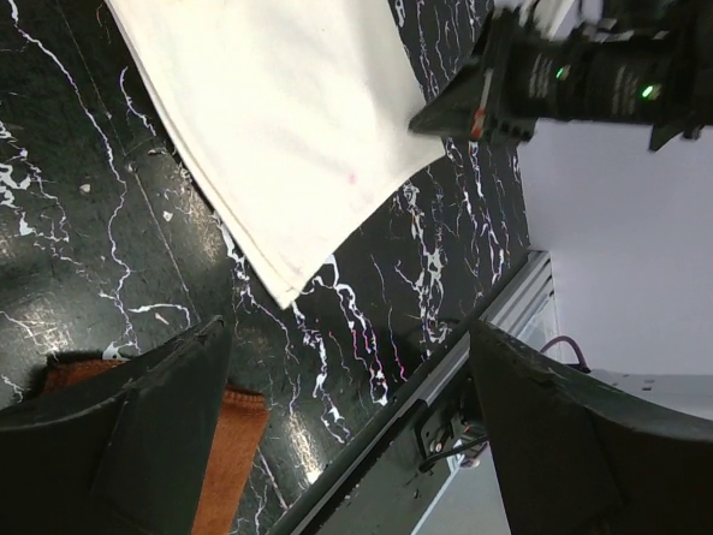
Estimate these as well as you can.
Q: For the log: distance between point (97, 116) and point (499, 87)? I need it in centimetres.
A: 26.8
Q: Point (97, 116) vs point (499, 87): is the first one nearer the camera? (Y/N)
A: Y
Q: Camera distance of point (539, 111)? I need it in centimetres.
A: 34.8
Q: How far into the scene is point (211, 521), counting from the camera? I need it in centimetres.
A: 30.4
Q: Compute the depth of point (82, 379) in camera coordinates. I need it in centimetres.
A: 24.7
